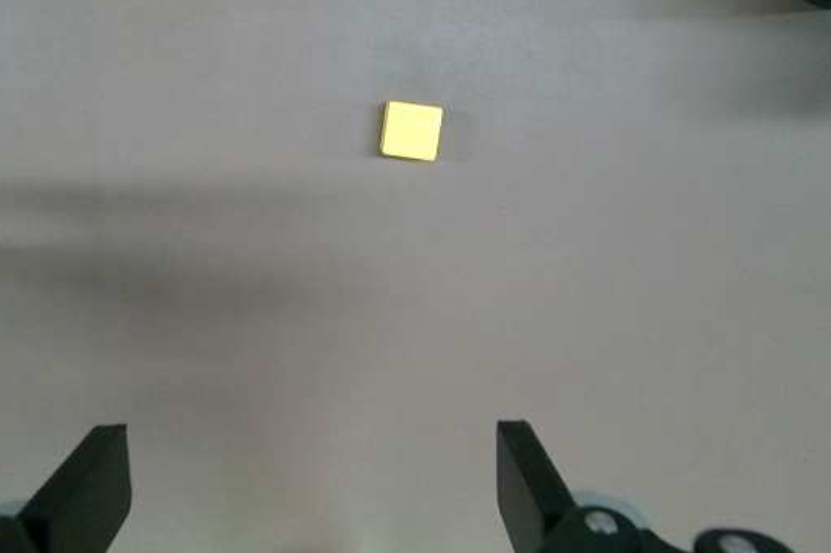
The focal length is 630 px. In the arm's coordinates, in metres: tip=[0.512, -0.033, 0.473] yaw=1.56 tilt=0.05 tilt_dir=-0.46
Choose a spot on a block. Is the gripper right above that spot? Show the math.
Block: pixel (414, 131)
Going straight down, the gripper lands at: (349, 190)
Gap right in the picture ≈ 0.062 m
Gap up in the picture ≈ 0.061 m
Picture right, in the arm's axes = (cos(yaw), sin(yaw)) = (cos(1.56), sin(1.56)) = (0.011, 1.000)
Picture up, in the arm's axes = (-sin(yaw), cos(yaw)) = (-1.000, 0.011)
Move = gap right × picture right + gap up × picture up = 0.062 × (0.011, 1.000) + 0.061 × (-1.000, 0.011) = (-0.060, 0.063) m
Target = tip + move = (0.512, -0.033) + (-0.060, 0.063) = (0.452, 0.030) m
Length of the move = √((-0.060)² + 0.063²) = 0.087 m
Lined up (within 0.02 m)? 0.087 ≥ 0.02, so no
